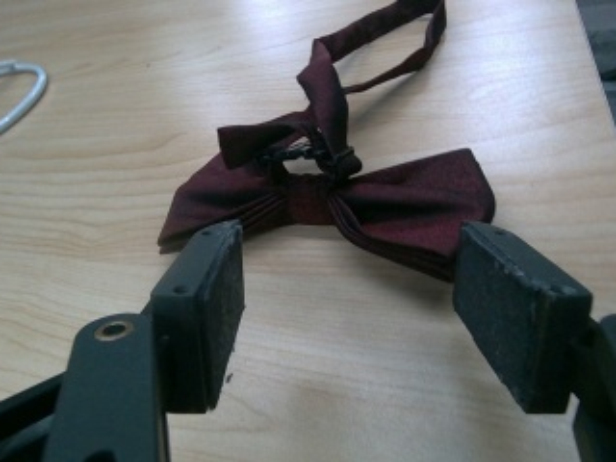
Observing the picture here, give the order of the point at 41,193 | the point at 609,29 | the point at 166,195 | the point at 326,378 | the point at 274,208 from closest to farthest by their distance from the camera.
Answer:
1. the point at 326,378
2. the point at 274,208
3. the point at 166,195
4. the point at 41,193
5. the point at 609,29

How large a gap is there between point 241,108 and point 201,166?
0.154 feet

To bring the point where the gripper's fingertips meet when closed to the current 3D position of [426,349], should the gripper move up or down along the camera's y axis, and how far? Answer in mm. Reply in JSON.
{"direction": "down", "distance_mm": 26}

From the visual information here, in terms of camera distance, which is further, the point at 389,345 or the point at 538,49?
the point at 538,49

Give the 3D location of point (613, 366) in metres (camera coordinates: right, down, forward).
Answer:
(0.044, 0.020, 0.059)

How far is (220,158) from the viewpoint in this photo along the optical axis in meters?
0.192

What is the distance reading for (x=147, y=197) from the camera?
200 mm

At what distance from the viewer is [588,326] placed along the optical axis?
69 mm

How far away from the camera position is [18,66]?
351 mm

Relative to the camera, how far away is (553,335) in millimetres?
70

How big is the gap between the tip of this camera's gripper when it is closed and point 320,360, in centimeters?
3.5

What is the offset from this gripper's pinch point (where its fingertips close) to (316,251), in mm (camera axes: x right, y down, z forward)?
(-8, -1, 42)

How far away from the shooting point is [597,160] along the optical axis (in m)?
0.146

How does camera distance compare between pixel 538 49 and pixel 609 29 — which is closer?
pixel 538 49

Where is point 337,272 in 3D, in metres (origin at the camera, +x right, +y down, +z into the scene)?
(0.010, 0.014, 0.145)

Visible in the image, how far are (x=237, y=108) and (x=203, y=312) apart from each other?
181 mm

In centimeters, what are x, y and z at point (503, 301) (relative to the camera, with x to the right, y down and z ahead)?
(3.7, 1.3, 7.9)

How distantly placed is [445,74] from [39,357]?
8.41 inches

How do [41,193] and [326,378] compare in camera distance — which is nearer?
[326,378]

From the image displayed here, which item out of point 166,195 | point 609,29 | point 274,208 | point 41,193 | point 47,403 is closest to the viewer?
point 47,403

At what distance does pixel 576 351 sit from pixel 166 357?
0.227 feet

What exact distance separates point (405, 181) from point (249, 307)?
0.070 m

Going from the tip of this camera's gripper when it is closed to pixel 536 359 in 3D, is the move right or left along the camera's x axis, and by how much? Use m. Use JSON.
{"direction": "right", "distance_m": 0.028}

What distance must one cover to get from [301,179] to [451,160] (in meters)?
0.055

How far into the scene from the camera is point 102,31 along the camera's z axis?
37.2 centimetres

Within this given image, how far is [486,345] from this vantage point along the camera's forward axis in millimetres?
87

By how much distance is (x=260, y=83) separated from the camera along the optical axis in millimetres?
243
